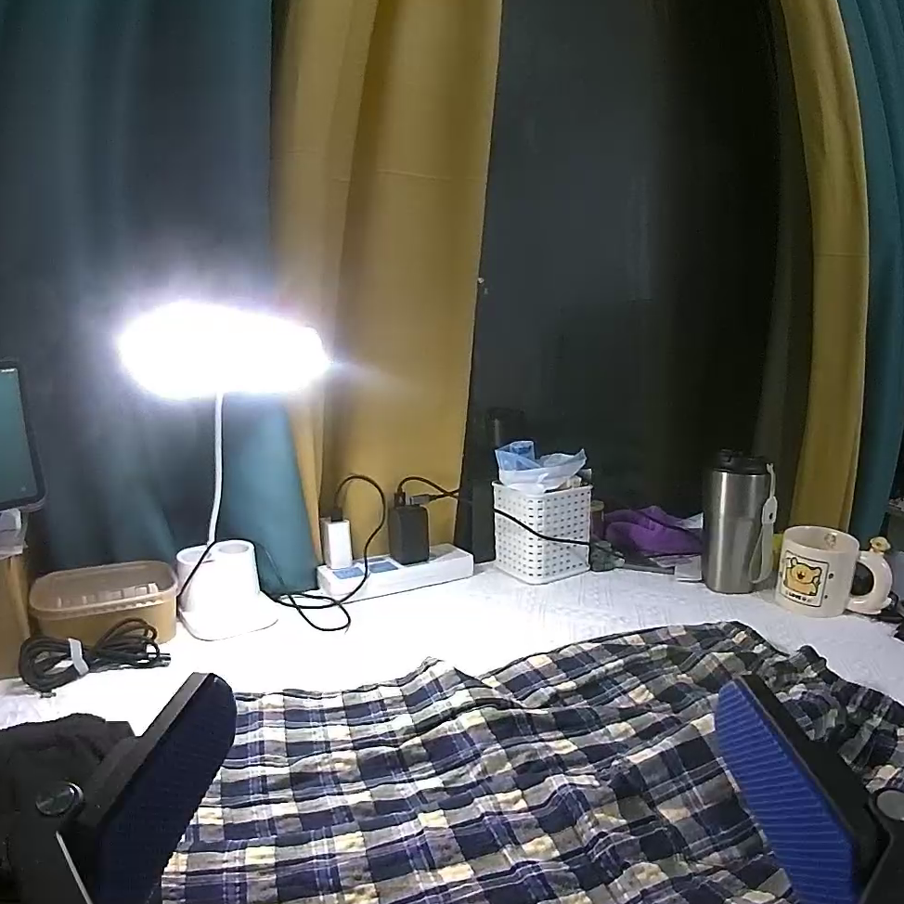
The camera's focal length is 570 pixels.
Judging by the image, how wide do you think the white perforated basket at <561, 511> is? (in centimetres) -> That'd be about 12.0 centimetres.
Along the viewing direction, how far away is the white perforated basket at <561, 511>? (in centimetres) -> Roughly 68.8 centimetres from the viewpoint.
